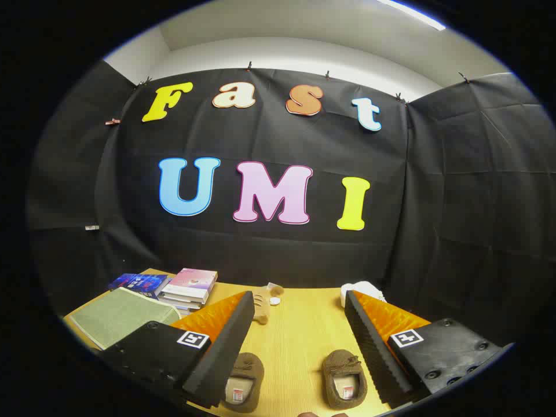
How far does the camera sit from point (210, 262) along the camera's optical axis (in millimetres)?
862

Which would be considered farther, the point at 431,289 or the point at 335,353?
the point at 431,289

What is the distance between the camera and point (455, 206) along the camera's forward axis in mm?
621

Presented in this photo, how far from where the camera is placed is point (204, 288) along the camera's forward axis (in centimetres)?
56.5

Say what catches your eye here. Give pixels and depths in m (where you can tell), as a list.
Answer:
- black cloth wall (275, 255): 0.873 m
- blue packet (139, 282)

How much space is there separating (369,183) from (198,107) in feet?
3.426

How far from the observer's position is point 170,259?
0.866m

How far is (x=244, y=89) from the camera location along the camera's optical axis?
842 millimetres

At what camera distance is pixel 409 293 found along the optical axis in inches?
30.35

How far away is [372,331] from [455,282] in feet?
3.095

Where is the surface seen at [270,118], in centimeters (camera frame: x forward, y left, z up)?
(86.0, 5.3, 51.9)

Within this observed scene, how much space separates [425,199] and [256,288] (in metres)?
0.991

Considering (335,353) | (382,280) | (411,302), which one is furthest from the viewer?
(382,280)

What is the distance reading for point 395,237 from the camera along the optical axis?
960 millimetres

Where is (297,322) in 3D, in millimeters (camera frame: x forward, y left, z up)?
(515, -52, -426)

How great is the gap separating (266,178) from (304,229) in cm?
33.2

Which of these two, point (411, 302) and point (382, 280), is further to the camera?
point (382, 280)

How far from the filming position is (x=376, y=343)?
2.32 inches
